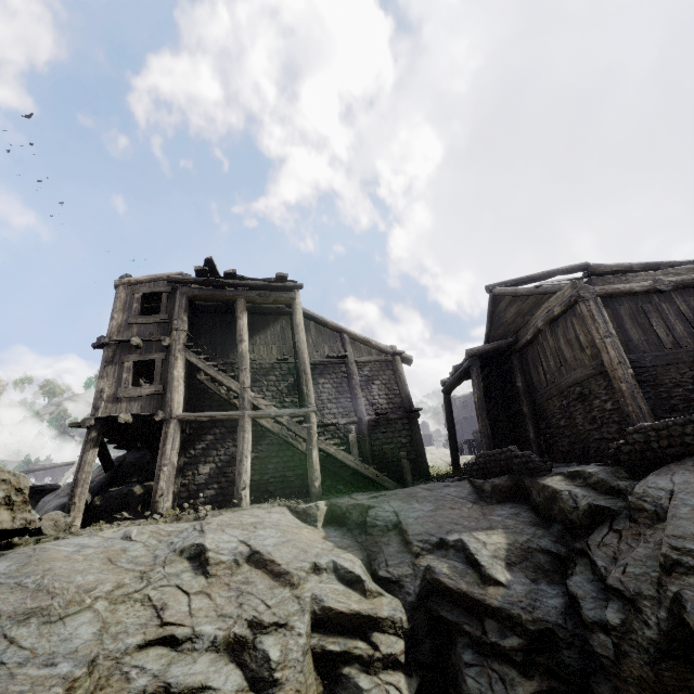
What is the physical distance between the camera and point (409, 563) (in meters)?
8.03

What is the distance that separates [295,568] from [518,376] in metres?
12.0

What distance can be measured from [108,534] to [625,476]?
11.3 metres

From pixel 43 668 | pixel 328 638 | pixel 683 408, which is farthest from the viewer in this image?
pixel 683 408

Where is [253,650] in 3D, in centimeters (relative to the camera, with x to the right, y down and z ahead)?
(-154, 499, 571)

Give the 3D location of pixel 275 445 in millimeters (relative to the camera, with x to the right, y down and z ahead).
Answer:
(-2886, 3988, 14102)

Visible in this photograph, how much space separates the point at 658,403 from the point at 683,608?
7.16 m

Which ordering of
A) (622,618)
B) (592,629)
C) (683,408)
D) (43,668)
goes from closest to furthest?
(43,668), (622,618), (592,629), (683,408)

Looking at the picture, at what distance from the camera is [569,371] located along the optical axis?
474 inches

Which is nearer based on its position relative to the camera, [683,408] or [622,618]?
[622,618]

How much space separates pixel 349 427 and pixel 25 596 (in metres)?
9.27

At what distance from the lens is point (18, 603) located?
4.96m

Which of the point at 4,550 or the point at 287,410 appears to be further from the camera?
the point at 287,410

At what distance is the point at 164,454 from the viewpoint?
35.9 ft

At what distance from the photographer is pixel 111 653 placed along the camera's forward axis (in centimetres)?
511

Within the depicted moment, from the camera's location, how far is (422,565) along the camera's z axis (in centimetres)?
788

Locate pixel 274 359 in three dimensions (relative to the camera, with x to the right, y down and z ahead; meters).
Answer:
(-3.25, 0.56, 15.64)

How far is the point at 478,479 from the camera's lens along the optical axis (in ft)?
34.3

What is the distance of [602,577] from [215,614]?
689 centimetres

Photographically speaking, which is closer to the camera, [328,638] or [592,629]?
[592,629]

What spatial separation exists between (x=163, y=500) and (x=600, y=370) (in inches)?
543

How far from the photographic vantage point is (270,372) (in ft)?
50.5

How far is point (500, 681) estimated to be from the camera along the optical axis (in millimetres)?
6133
